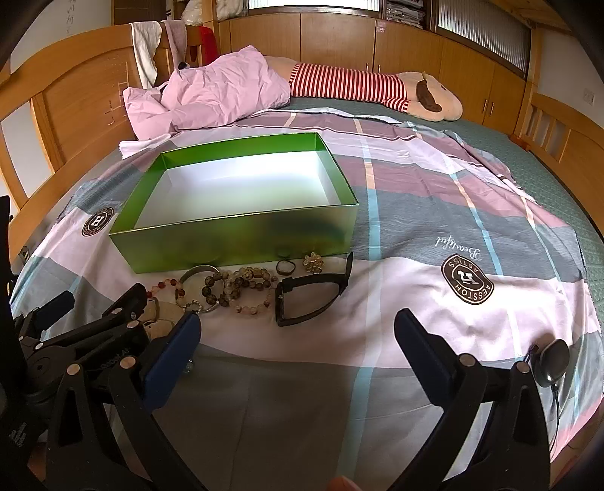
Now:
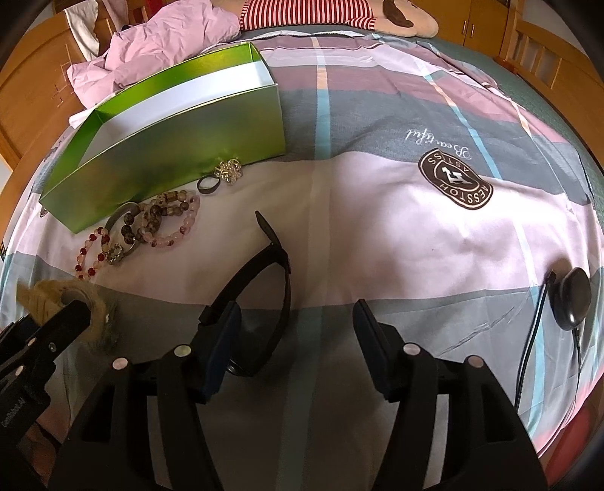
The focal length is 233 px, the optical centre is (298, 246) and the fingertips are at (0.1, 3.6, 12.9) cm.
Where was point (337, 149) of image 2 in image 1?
[385, 252]
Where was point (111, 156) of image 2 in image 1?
[194, 226]
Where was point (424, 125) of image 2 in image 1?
[449, 232]
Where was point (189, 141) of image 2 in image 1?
[271, 229]
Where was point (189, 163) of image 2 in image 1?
[267, 245]
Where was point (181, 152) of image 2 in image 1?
[260, 236]
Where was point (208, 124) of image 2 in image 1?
[292, 221]
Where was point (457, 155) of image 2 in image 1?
[471, 258]
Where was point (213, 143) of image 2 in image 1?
[292, 235]
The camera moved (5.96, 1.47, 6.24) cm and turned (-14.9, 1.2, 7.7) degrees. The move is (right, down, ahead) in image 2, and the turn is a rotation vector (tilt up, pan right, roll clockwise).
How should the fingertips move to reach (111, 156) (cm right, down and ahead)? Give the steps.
In image 1: (194, 226)
Lens distortion: too large to triangulate
Estimated depth ≈ 13.6 cm
Right of the camera ≈ -15.6 cm
Down from the camera ≈ -7.5 cm
From the fingertips = (right, down, depth) - fingertips = (-15.6, -7.5, 13.6) - (0.1, 3.6, 12.9) = (-15.7, -11.1, 0.7) cm
Would the fingertips close on that exact spot? no
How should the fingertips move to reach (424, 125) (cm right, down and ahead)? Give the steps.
In image 1: (449, 232)
Lens distortion: too large to triangulate
Estimated depth ≈ 21.3 cm
Right of the camera ≈ 14.5 cm
Down from the camera ≈ -13.9 cm
From the fingertips = (right, down, depth) - fingertips = (14.5, -13.9, 21.3) - (0.1, 3.6, 12.9) = (14.4, -17.5, 8.4) cm
Would the fingertips close on that exact spot? no
